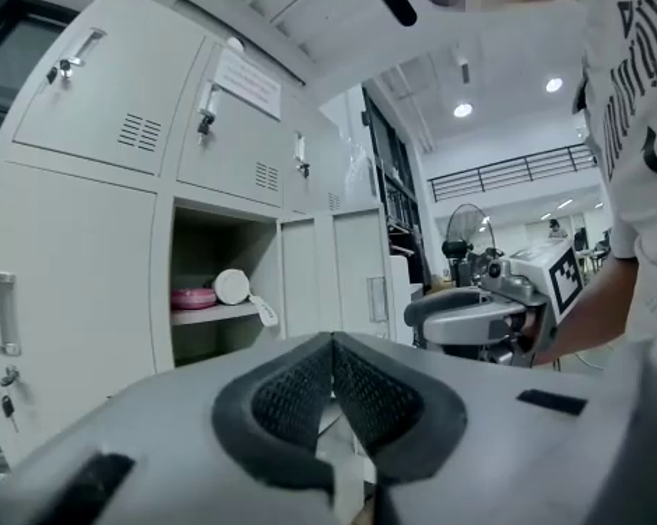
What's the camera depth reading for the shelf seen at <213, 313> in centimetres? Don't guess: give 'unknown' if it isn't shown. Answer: Approximately 41.0cm.
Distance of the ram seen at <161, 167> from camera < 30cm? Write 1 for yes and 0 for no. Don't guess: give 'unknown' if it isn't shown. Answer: unknown
